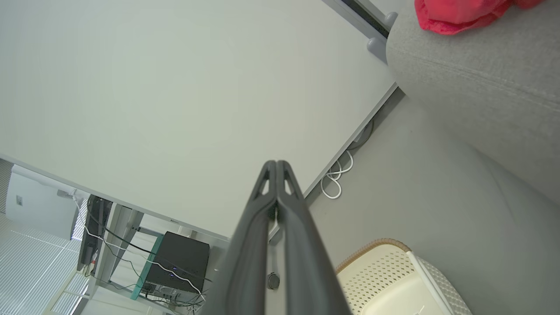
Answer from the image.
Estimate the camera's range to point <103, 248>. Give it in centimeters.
around 110.8 centimeters

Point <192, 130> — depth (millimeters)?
around 728 millimeters

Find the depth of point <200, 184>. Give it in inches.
around 33.1 inches

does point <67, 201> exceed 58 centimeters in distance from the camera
yep

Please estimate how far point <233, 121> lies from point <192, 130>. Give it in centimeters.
around 14.3 centimeters

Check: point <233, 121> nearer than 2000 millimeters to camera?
yep

